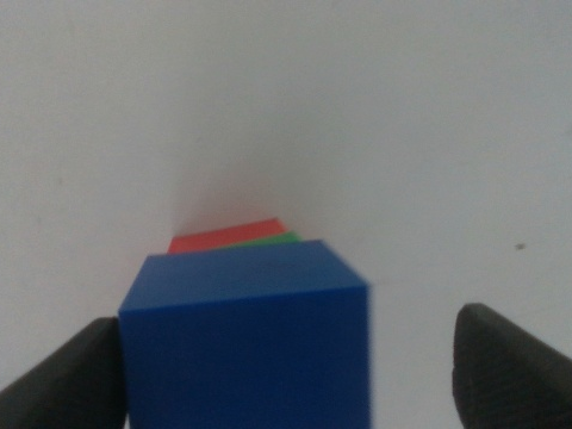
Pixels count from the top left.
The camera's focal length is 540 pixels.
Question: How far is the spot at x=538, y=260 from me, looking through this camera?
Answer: 28.7 centimetres.

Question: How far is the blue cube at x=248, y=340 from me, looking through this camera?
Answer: 12.3 centimetres.

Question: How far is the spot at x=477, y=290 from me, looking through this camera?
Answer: 28.3 centimetres.

